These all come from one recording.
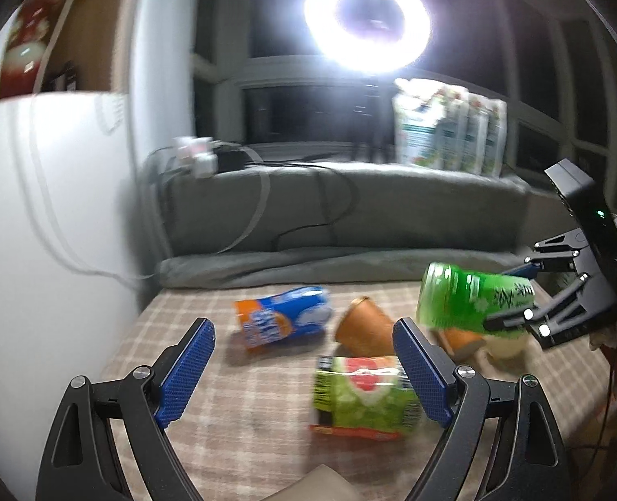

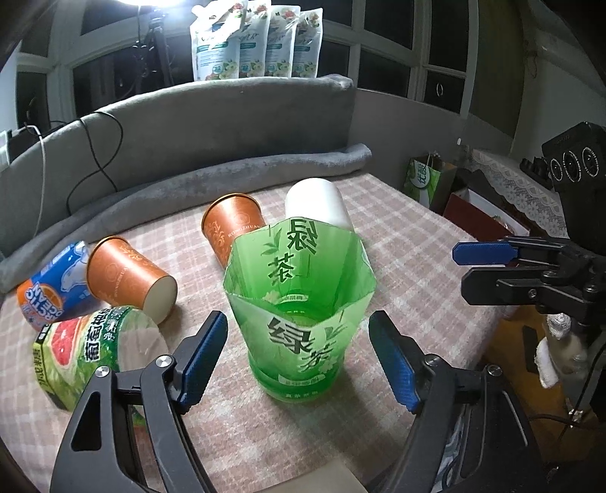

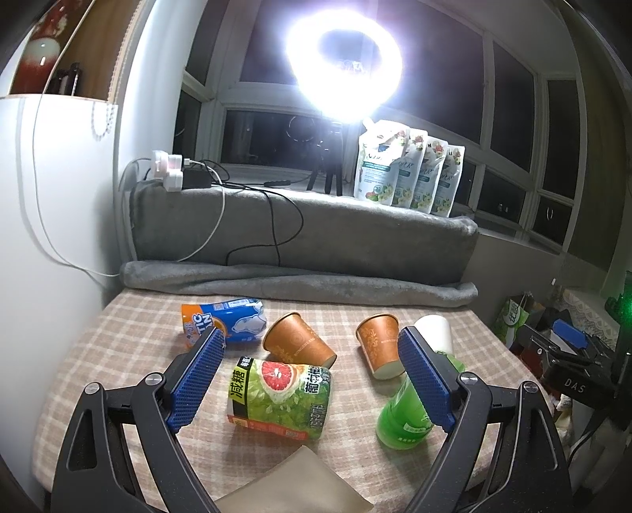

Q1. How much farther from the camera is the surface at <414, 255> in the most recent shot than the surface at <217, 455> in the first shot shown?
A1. 35.5cm

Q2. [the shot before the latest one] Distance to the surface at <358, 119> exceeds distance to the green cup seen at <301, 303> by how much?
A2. 32.7cm

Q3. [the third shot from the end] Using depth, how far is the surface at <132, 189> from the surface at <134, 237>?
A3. 9.5cm

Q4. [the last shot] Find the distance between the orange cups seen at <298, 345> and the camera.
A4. 29.6cm

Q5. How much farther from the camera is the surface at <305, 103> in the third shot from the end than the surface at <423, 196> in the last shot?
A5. 44.2cm

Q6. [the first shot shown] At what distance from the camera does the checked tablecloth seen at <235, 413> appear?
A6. 22.1cm

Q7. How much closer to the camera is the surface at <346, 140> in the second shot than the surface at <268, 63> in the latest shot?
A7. 39.7cm

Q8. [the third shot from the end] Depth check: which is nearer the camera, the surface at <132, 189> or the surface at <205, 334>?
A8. the surface at <205, 334>

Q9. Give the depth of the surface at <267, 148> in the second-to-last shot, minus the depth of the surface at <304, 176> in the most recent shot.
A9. -76.0cm

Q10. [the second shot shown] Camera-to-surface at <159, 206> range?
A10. 31.1cm

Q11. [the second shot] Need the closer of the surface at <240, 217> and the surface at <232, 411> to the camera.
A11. the surface at <232, 411>

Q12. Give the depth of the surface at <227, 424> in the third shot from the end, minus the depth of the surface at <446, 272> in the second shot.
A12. -4.7cm

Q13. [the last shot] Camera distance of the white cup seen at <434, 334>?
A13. 32.3cm

